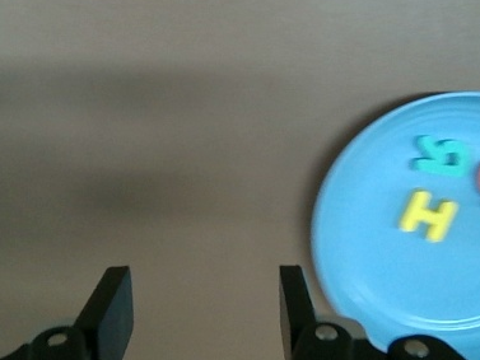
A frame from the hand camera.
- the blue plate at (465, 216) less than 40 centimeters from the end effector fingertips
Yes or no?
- yes
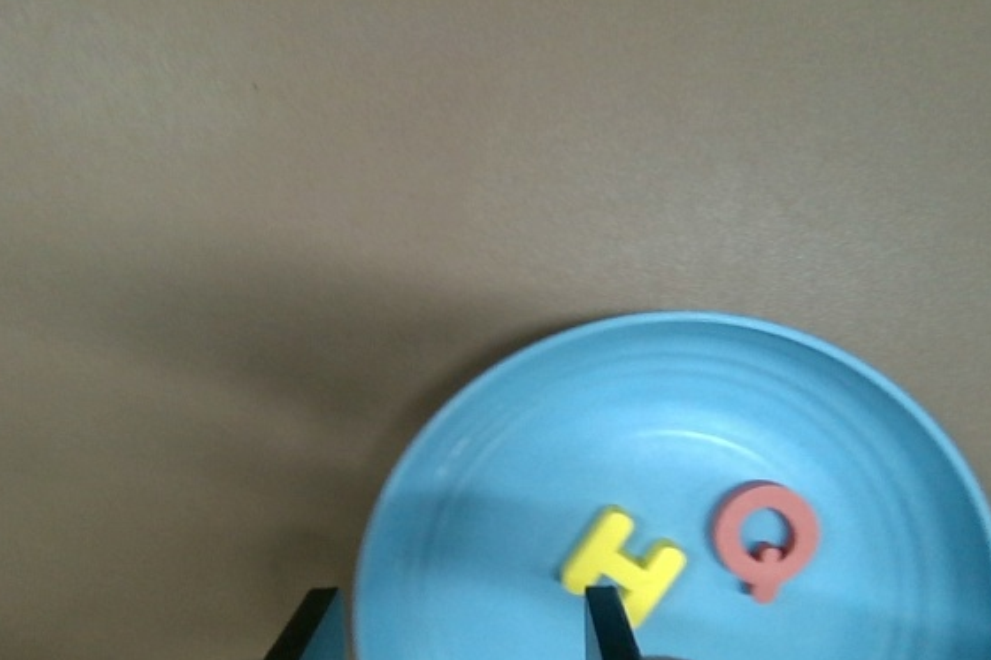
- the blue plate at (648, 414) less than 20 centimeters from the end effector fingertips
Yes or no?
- yes
